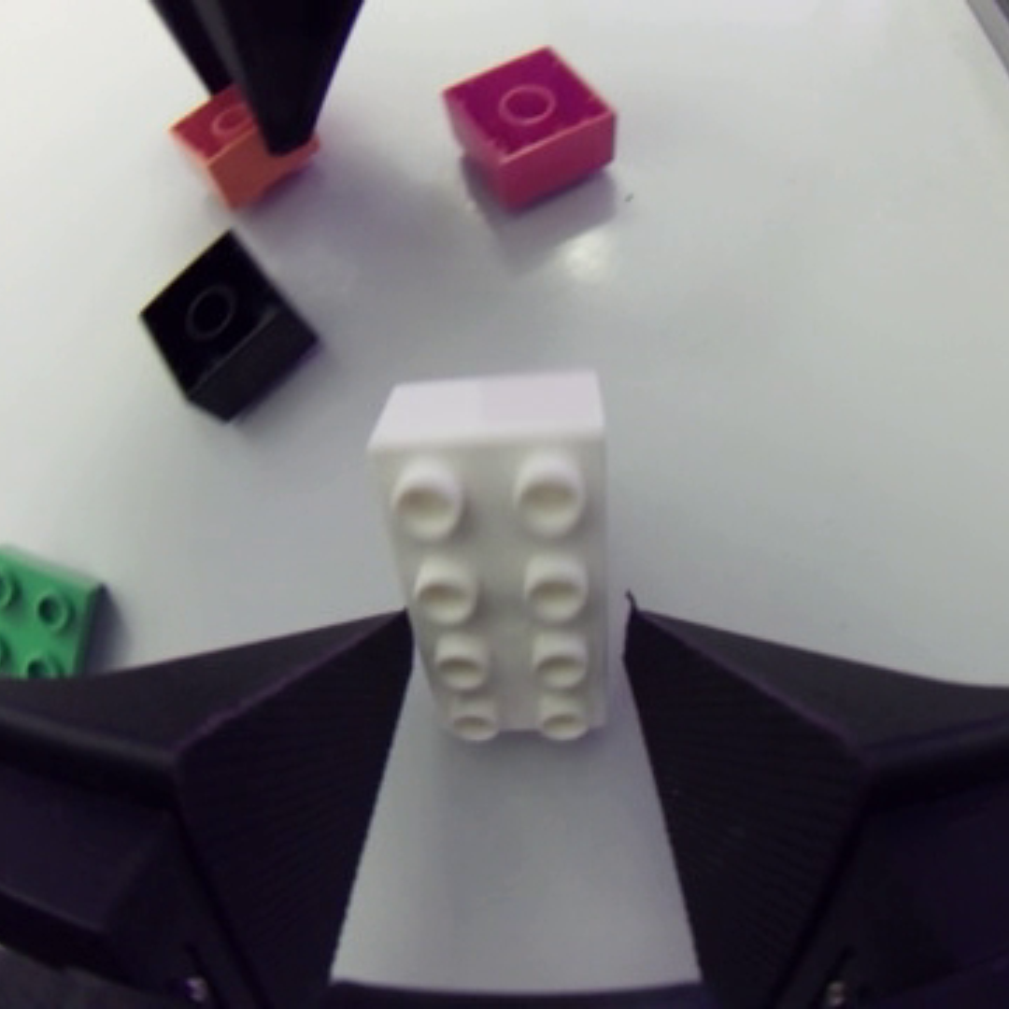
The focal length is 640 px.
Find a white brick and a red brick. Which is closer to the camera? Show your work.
White brick: pixel (486, 561), depth ≈ 10.6 cm
Red brick: pixel (531, 124), depth ≈ 13.5 cm
Depths: 10.6 < 13.5
Closer to the camera: white brick
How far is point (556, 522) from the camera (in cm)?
10.0
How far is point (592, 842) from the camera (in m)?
0.12
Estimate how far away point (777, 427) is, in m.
0.13
